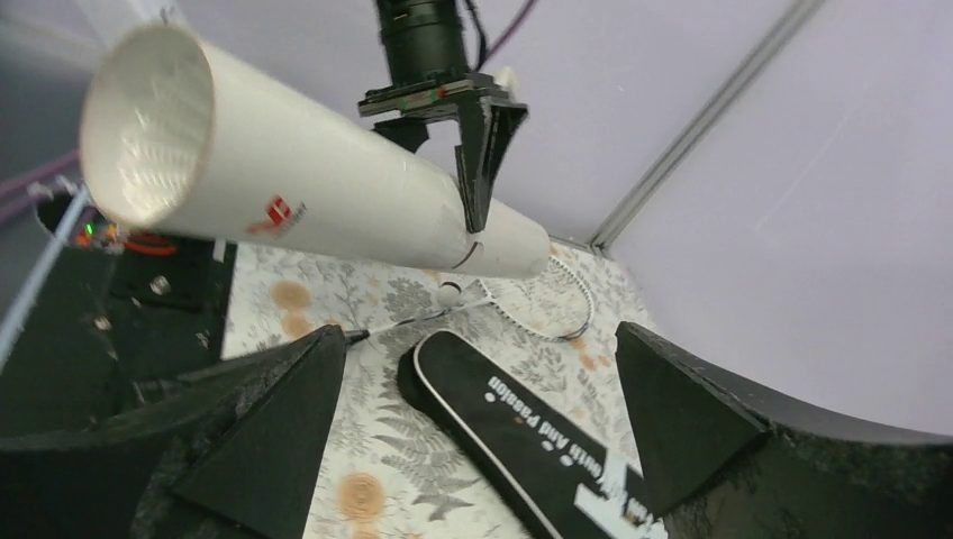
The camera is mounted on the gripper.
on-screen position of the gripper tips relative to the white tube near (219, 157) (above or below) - below
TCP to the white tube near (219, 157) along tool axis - 3.9 cm
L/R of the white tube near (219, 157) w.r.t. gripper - left
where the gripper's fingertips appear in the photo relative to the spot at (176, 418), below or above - above
